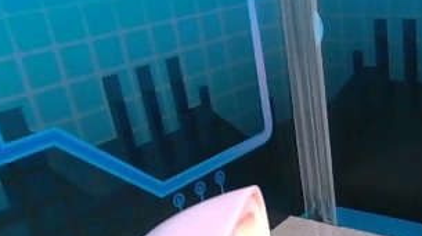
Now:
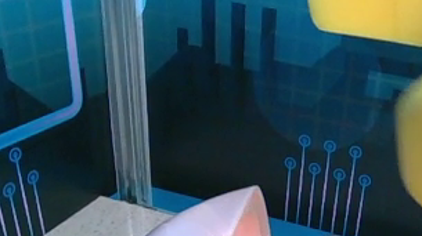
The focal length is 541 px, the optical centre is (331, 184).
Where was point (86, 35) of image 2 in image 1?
[273, 67]
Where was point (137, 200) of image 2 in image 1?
[323, 219]
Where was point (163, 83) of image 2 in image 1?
[342, 105]
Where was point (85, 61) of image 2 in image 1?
[273, 91]
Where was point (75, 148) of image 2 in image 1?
[268, 171]
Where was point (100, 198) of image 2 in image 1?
[290, 217]
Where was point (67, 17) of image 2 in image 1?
[257, 53]
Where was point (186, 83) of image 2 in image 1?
[363, 103]
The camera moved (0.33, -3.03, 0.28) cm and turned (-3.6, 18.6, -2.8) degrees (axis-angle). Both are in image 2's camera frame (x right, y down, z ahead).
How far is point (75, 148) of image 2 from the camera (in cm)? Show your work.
Match in image 1: (268, 171)
Lens distortion: small
With the camera's turn undone = (268, 171) rotated by (3.6, -18.6, 2.8) degrees = (77, 126)
Parallax in y = 126 - 148 = -22 px
Pixels from centre = 126 - 184 = -58 px
Depth = (focal length * move down - pixels from centre * move ahead) / parallax = (541 * (-3.03) - (-58) * 0.28) / (-22) = (-1639.23 - (-16.24)) / (-22) = -1622.99 / (-22) = 73.8 cm
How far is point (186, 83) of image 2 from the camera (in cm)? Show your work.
Match in image 1: (363, 103)
Lens distortion: small
With the camera's turn undone = (363, 103) rotated by (3.6, -18.6, 2.8) degrees = (188, 62)
Parallax in y = 62 - 83 = -21 px
Pixels from centre = 62 - 184 = -122 px
Depth = (focal length * move down - pixels from centre * move ahead) / parallax = (541 * (-3.03) - (-122) * 0.28) / (-21) = (-1639.23 - (-34.16)) / (-21) = -1605.07 / (-21) = 76.4 cm
